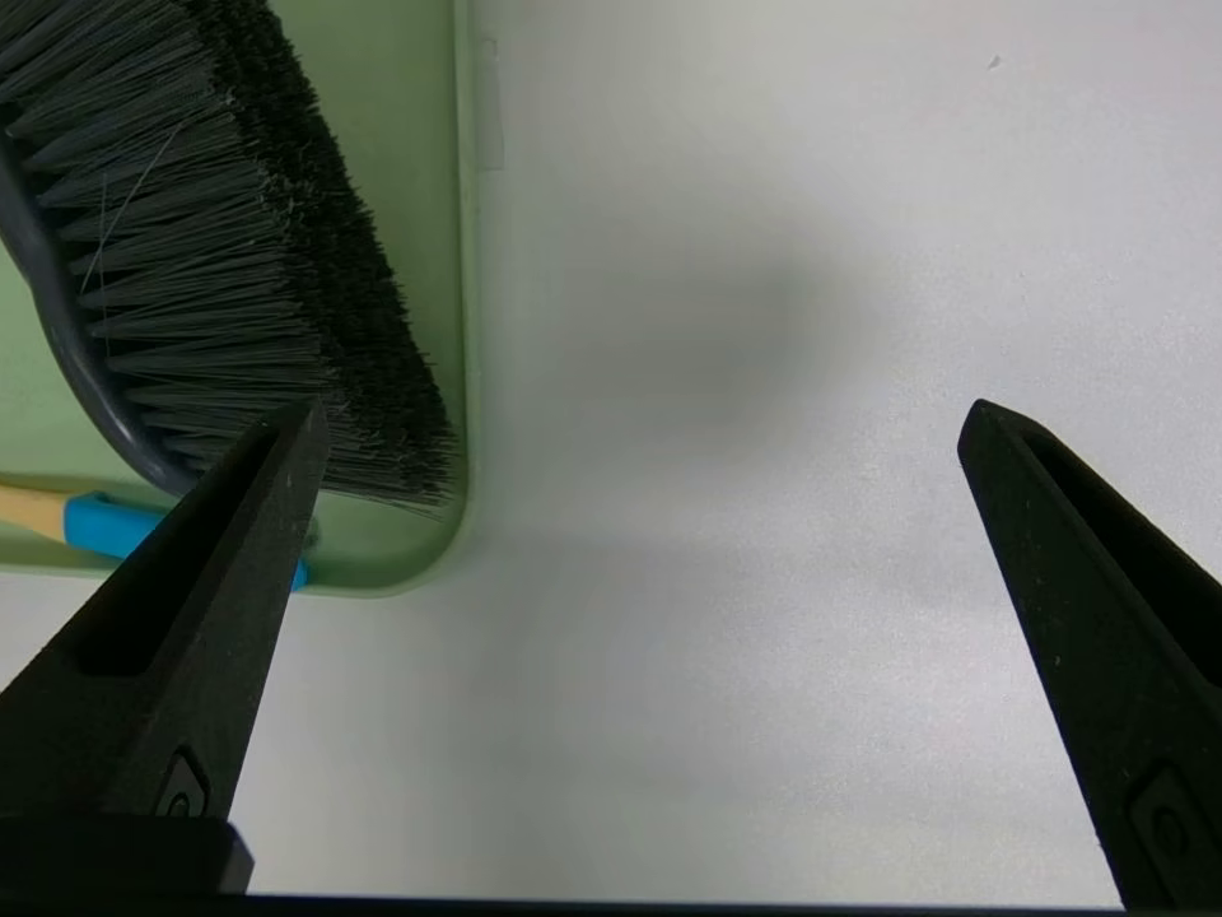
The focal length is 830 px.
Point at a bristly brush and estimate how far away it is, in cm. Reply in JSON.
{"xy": [219, 242], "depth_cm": 17.1}
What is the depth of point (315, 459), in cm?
12.2
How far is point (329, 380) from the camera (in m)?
0.168
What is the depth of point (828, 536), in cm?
21.2
